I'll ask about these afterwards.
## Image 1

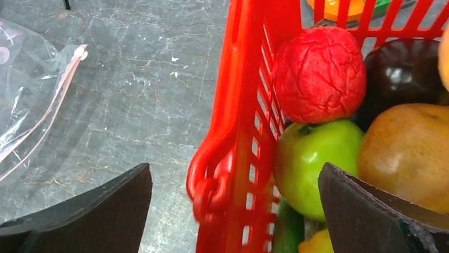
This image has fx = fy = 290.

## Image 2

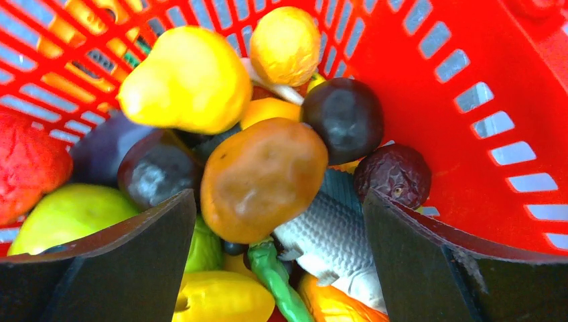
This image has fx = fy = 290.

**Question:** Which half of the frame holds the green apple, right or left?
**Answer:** left

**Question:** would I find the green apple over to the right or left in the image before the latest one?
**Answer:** right

